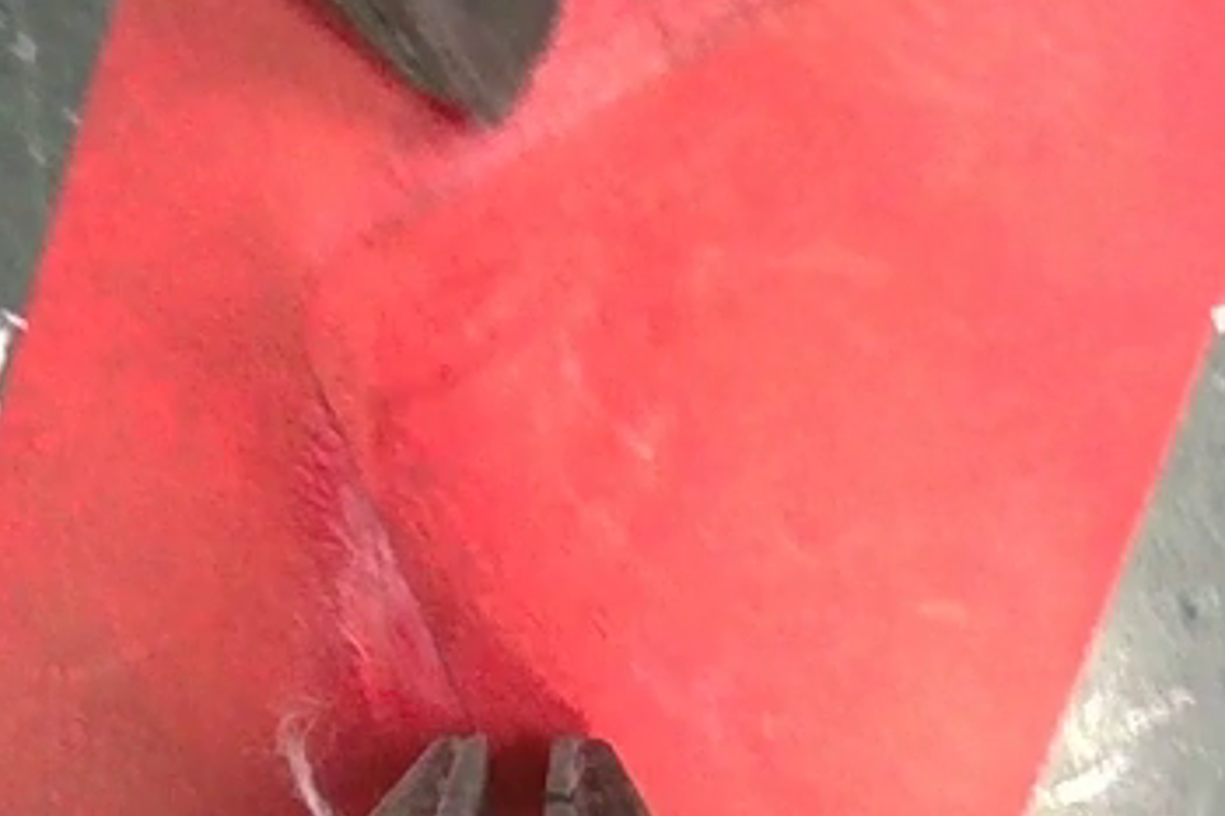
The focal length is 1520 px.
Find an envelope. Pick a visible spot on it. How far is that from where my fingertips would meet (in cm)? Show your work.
Where the fingertips would meet: at (510, 773), depth ≈ 14.9 cm
Envelope: at (649, 474), depth ≈ 14.8 cm
Forward = object depth − fingertip depth = 14.8 − 14.9 = -0.1 cm
Right of the fingertips ≈ 1.3 cm
Down from the fingertips ≈ -2.9 cm
Total distance = √(forward² + right² + down²) = √((-0.1)² + 1.3² + (-2.9)²) = 3.2 cm
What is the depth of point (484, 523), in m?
0.148
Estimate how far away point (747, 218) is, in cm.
14.5
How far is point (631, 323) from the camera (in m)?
0.146
